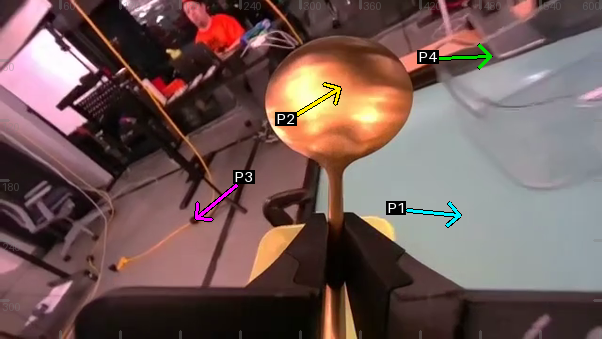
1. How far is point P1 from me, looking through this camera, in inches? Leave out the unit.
11.5
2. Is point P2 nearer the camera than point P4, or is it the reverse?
point P2
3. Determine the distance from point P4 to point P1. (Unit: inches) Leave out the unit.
10.5
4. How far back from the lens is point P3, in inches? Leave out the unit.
90.8
